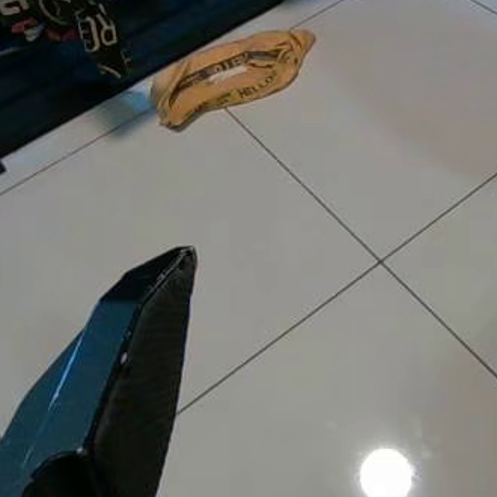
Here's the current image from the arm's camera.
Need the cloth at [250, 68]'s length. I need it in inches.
13.7 in or so.
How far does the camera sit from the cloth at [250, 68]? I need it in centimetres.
123.6 cm.
